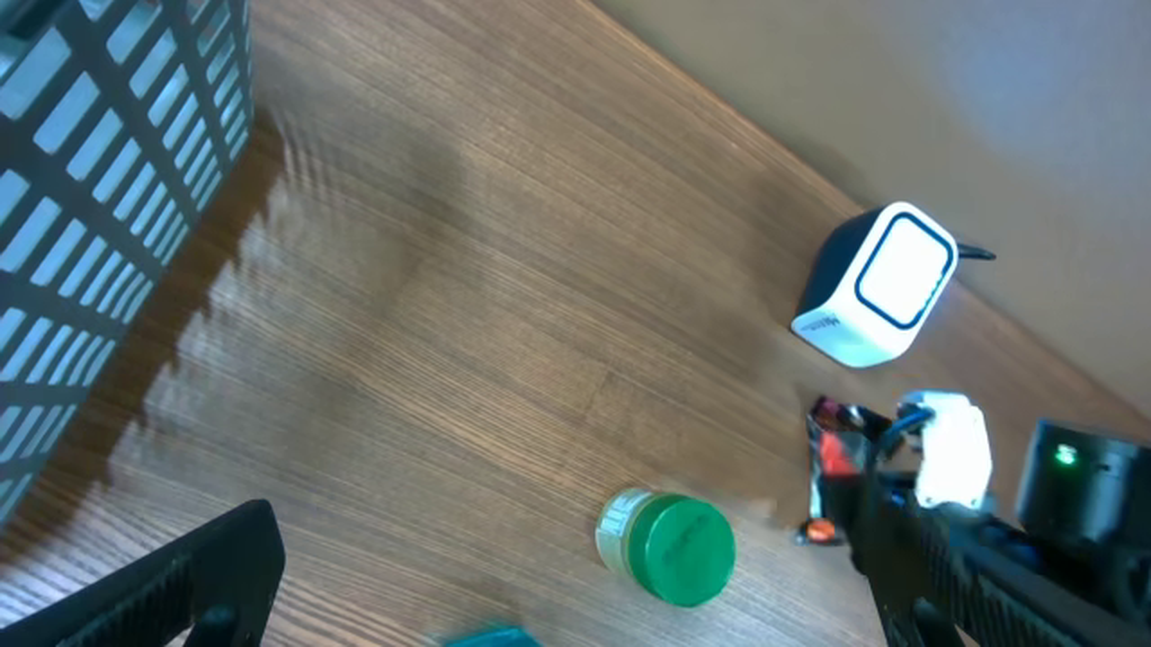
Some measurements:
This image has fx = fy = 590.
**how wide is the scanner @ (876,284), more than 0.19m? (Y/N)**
N

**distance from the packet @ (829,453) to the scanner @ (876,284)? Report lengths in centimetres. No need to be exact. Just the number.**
14

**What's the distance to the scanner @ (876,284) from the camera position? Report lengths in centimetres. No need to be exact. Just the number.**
48

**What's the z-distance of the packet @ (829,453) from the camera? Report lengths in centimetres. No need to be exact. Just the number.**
47

